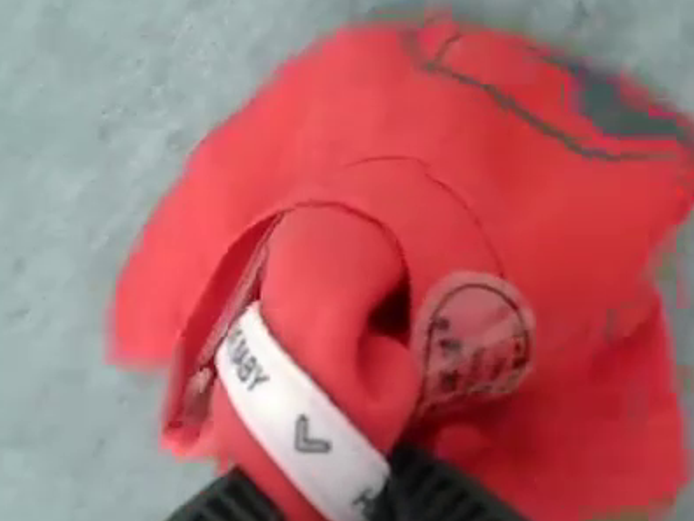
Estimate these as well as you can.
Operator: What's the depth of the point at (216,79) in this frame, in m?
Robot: Roughly 0.311 m.
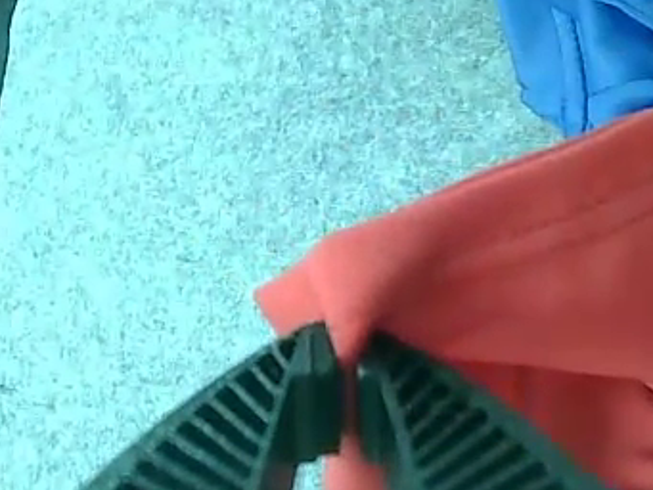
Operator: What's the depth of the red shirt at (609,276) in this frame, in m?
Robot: Roughly 0.133 m.
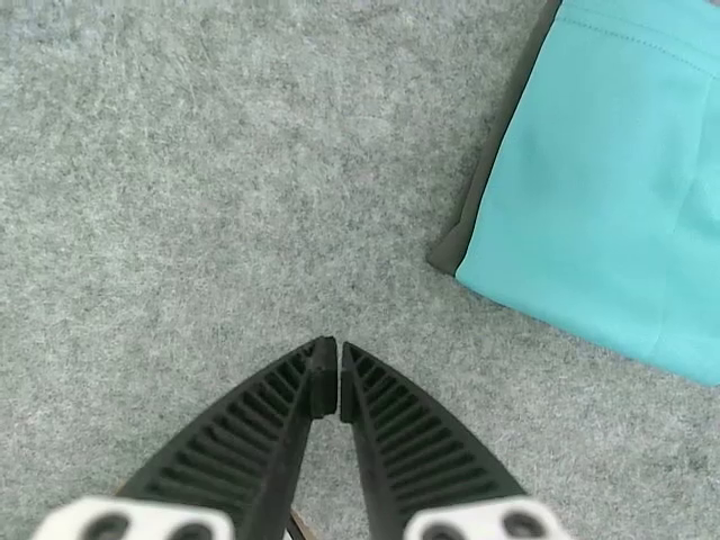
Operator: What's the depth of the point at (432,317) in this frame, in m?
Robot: Roughly 0.277 m.
